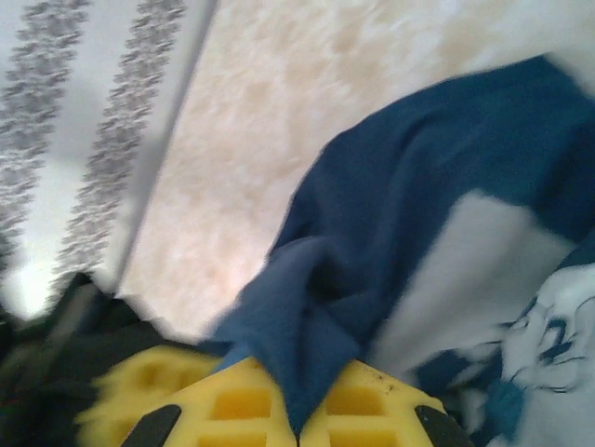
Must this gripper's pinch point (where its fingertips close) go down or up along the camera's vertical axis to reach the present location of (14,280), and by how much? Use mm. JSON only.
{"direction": "down", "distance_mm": 56}

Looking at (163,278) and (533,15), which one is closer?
(533,15)

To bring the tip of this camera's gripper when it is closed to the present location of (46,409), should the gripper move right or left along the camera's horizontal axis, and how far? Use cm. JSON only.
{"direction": "left", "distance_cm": 8.3}

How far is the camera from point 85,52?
570mm

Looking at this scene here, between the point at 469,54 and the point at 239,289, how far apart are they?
0.323 meters

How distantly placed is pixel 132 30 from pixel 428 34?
508mm

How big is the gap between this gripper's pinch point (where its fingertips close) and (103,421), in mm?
71

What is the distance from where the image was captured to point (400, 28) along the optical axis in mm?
331

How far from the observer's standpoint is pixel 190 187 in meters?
0.564

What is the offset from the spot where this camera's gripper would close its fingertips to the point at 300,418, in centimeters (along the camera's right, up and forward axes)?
(0.0, 0.3, -3.1)

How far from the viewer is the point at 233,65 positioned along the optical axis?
1.767 feet

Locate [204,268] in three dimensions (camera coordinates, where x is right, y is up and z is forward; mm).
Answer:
(-126, -55, 491)

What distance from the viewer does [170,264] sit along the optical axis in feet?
1.841

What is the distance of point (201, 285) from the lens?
0.487m

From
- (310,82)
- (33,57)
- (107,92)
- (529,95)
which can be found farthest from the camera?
(107,92)

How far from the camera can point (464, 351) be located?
0.189 m

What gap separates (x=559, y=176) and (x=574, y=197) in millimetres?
13

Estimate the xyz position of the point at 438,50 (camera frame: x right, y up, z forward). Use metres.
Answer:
(0.116, 0.145, 0.299)

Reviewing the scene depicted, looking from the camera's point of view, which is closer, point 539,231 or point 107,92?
point 539,231

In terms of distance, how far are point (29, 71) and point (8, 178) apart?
0.545ft

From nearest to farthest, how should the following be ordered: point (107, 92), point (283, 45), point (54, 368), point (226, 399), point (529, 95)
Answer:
1. point (226, 399)
2. point (54, 368)
3. point (529, 95)
4. point (283, 45)
5. point (107, 92)

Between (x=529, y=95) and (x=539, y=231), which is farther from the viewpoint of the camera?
(x=529, y=95)

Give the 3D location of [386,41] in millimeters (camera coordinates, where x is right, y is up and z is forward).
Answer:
(83, 174, 340)

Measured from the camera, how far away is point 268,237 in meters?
0.408

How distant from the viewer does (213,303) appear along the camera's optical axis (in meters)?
0.459

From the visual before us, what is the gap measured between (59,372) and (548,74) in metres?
0.298

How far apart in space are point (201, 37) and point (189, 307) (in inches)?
18.49
